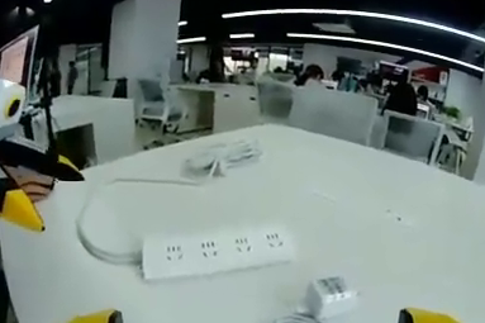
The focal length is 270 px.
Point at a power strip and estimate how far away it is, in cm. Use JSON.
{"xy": [218, 251], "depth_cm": 33.1}
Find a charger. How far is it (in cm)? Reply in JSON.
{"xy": [332, 295], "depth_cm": 26.0}
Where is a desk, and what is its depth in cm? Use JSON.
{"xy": [451, 265], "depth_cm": 35.9}
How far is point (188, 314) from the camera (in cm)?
26.5
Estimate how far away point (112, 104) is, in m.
1.883
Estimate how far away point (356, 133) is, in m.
1.171
